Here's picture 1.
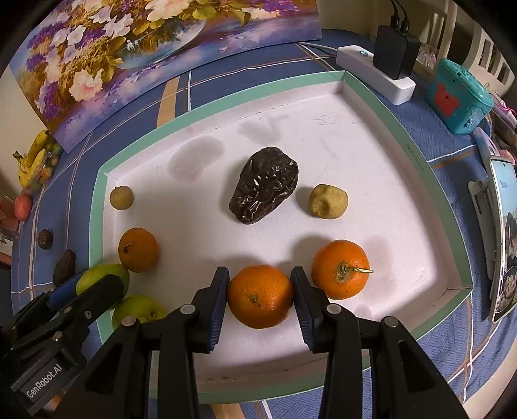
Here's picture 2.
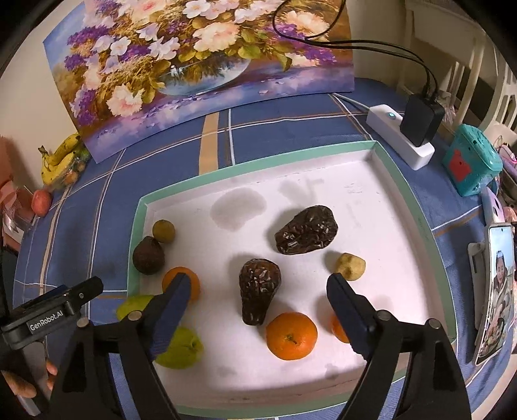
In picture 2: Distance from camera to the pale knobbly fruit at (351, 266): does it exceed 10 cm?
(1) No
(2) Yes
2
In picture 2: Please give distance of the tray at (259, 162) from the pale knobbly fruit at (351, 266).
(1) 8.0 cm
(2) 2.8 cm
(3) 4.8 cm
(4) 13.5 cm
4
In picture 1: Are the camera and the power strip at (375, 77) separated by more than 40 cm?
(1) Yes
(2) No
2
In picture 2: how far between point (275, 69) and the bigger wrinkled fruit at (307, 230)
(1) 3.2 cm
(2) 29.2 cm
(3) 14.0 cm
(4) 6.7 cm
2
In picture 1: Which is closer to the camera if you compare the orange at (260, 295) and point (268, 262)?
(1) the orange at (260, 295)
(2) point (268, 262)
1
